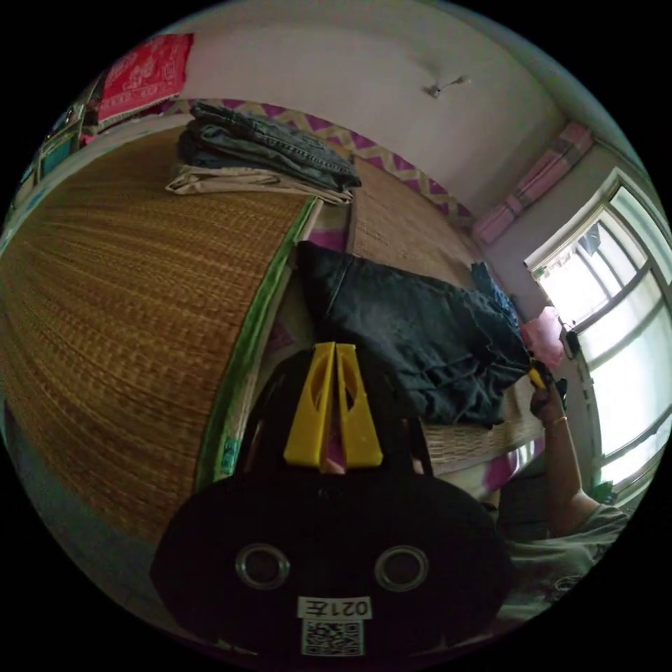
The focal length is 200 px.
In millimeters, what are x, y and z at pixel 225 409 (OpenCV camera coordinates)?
(-103, 61, 153)

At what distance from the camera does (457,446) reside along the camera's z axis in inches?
11.43

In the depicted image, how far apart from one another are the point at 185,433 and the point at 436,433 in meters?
0.332

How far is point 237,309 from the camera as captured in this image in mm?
204

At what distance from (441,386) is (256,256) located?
35.0cm

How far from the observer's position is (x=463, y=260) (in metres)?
0.920

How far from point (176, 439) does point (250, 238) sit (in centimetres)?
27.8

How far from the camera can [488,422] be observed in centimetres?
33.4

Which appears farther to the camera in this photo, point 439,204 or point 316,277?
point 439,204

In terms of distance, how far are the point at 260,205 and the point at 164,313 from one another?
0.912 feet

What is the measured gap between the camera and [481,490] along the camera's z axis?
10.93 inches

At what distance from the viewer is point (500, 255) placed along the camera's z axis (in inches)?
62.63

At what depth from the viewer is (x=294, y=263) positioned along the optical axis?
0.937ft

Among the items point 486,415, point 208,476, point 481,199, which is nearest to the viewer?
point 208,476

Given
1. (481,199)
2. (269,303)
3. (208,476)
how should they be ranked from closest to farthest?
(208,476) → (269,303) → (481,199)

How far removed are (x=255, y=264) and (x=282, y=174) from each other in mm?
290

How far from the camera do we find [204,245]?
8.61 inches

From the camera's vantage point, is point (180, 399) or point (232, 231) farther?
point (232, 231)

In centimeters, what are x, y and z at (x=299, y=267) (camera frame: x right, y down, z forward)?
(-6.3, -11.2, 28.7)

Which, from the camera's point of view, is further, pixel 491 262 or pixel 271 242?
pixel 491 262

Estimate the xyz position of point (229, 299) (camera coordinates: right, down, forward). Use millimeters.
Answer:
(-127, -46, 204)

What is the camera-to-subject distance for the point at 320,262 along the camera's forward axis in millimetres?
286

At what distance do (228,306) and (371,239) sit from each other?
0.392m
